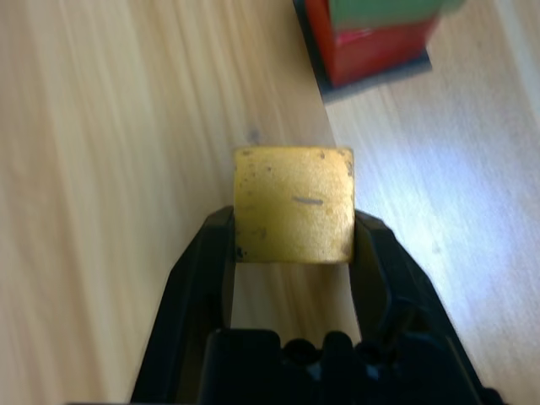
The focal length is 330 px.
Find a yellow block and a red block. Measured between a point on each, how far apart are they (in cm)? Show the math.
Yellow block: pixel (293, 191), depth ≈ 10.9 cm
Red block: pixel (355, 54), depth ≈ 12.5 cm
Gap across the image ≈ 5.8 cm
Depth gap = 12.5 - 10.9 = 1.6 cm
Total distance = sqrt(gap across the image^2 + depth gap^2) = sqrt(5.8^2 + 1.6^2) = 6.0 cm
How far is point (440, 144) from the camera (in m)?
0.140
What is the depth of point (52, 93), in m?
0.176
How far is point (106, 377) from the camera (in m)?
0.160
